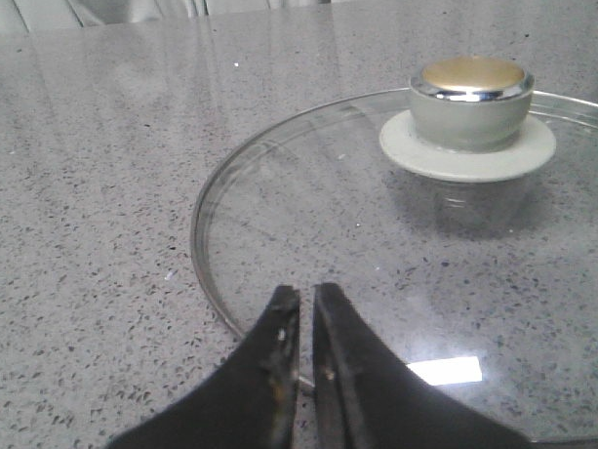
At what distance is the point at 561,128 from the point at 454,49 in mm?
165

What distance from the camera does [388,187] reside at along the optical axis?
0.245m

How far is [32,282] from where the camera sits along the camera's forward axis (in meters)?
0.210

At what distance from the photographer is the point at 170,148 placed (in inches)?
11.94

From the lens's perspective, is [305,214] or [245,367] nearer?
[245,367]

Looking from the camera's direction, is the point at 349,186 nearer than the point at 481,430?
No

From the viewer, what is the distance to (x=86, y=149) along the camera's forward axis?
313 millimetres

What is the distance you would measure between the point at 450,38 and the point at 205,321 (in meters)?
0.368

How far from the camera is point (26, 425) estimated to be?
15.5 centimetres

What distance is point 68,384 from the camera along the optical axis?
0.166 metres

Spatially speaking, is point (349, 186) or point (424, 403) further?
point (349, 186)

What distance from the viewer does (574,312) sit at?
170mm

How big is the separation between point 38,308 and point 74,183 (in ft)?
0.332

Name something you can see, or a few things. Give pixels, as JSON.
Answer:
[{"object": "round clear glass lid", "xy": [410, 254]}]

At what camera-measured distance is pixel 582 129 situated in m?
0.274

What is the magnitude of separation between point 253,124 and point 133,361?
19.3cm

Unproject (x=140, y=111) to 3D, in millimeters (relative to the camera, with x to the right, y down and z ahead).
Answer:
(-118, -84, 360)

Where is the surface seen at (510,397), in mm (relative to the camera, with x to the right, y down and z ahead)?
(64, 52, 147)
